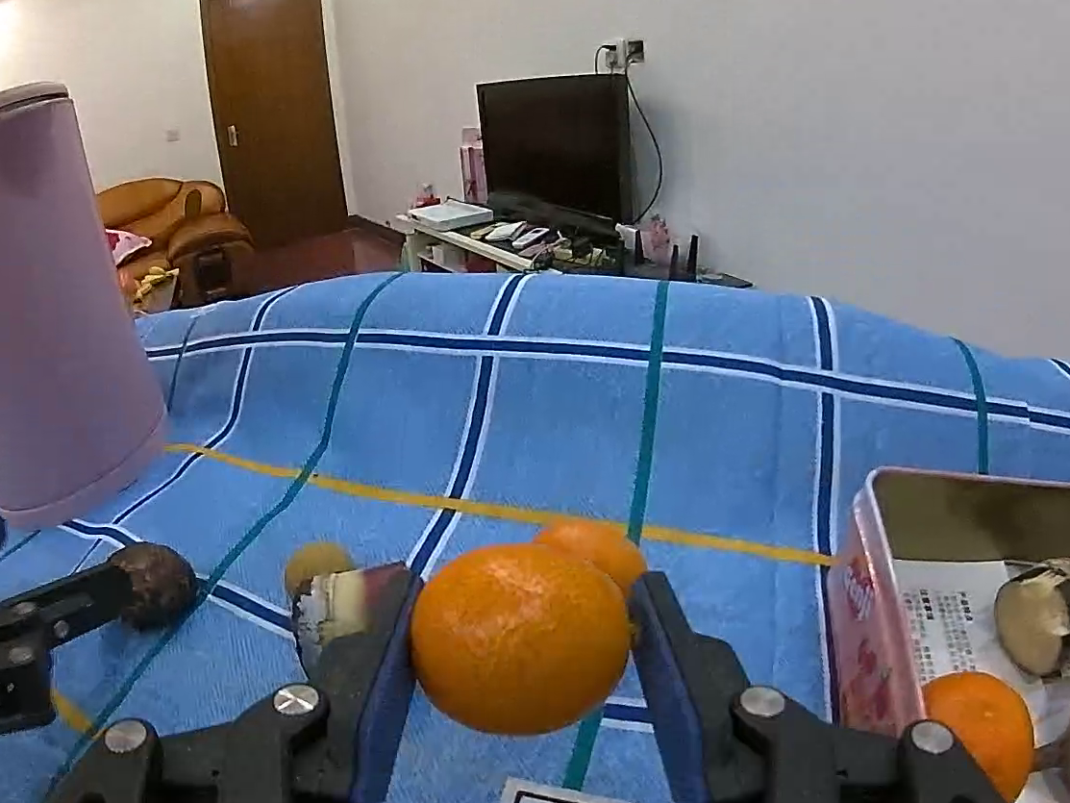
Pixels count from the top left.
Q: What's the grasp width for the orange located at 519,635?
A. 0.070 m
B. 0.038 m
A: B
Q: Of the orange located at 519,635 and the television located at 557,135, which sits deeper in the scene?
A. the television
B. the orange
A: A
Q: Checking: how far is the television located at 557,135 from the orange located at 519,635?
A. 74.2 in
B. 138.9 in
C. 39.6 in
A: A
